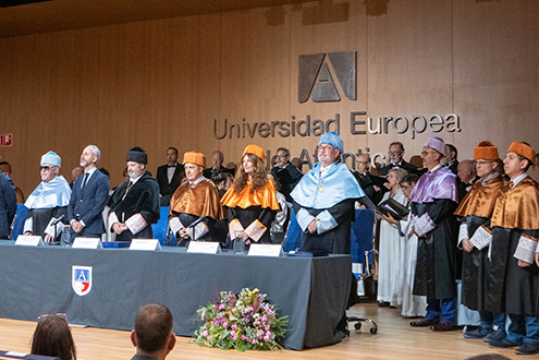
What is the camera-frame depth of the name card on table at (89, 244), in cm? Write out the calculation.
Edges: (72, 243), (102, 244)
Real span across the view ≈ 25.8 cm
Span in the image = √((102 - 72)² + (244 - 243)²) = 30 px
Focal length ≈ 660 px
Depth = focal length · real span / span in the image = 660 · 25.8 / 30 = 567.6 cm
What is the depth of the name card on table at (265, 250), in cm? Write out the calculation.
Edges: (248, 250), (282, 250)
Real span across the view ≈ 25.3 cm
Span in the image = 282 - 248 = 34 px
Depth = focal length · real span / span in the image = 660 · 25.3 / 34 = 491.1 cm
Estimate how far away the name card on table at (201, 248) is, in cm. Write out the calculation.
Edges: (187, 246), (220, 248)
Real span across the view ≈ 25.4 cm
Span in the image = √((220 - 187)² + (248 - 246)²) = 33 px
Depth = focal length · real span / span in the image = 660 · 25.4 / 33 = 508.0 cm
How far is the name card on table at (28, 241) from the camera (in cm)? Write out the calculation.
Edges: (15, 241), (42, 242)
Real span across the view ≈ 24.8 cm
Span in the image = √((42 - 15)² + (242 - 241)²) = 27 px
Depth = focal length · real span / span in the image = 660 · 24.8 / 27 = 606.2 cm
